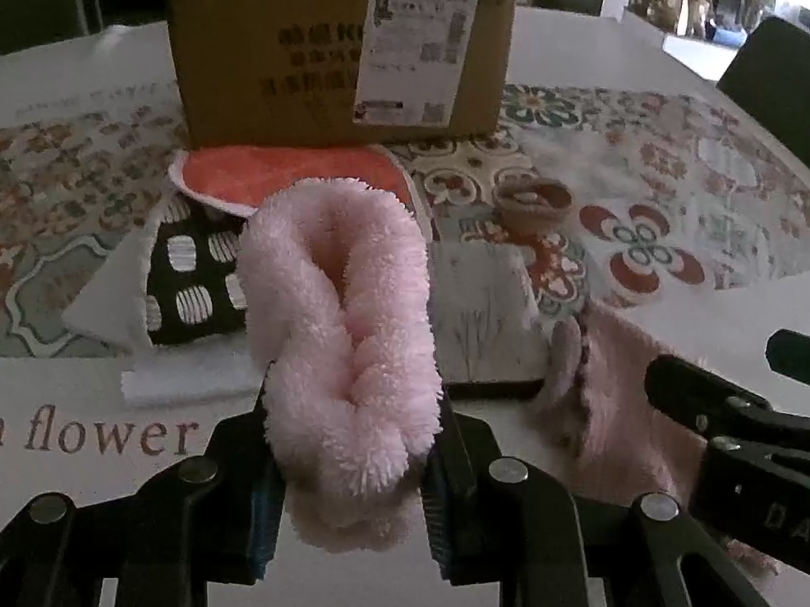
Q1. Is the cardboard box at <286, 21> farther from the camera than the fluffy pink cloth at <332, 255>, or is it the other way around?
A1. The cardboard box.

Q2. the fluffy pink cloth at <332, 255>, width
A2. 0.032 m.

